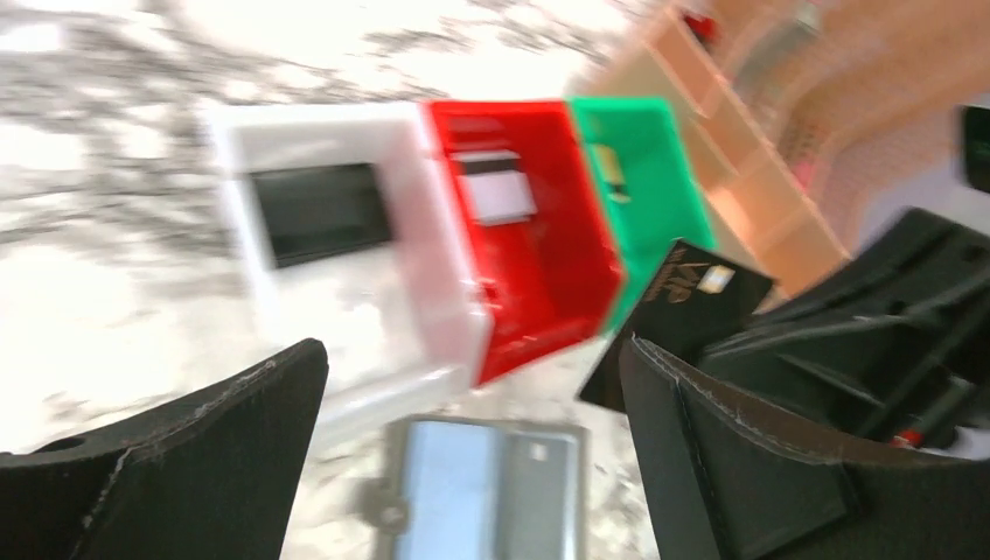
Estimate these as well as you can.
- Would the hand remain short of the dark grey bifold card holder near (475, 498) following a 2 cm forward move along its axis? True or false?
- true
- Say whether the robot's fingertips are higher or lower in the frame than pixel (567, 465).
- higher
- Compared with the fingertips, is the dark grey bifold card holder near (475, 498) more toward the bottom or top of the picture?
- bottom
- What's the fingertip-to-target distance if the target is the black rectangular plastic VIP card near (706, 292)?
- 10.8 cm
